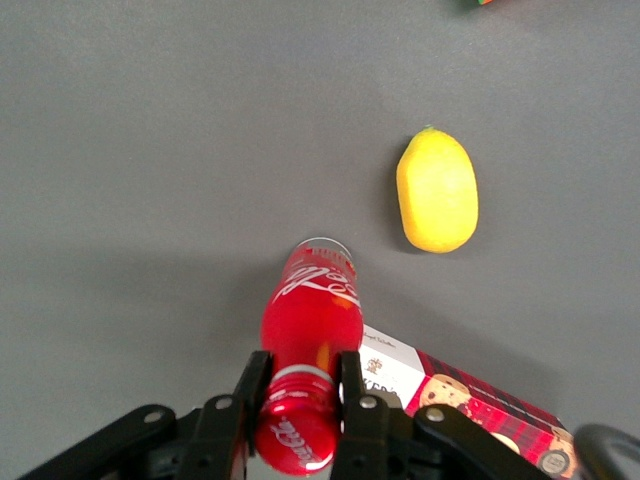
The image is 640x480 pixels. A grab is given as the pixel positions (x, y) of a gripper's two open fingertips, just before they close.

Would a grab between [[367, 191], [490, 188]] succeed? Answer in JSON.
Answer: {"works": true}

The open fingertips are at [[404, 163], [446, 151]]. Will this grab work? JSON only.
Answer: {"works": false, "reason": "too_narrow"}

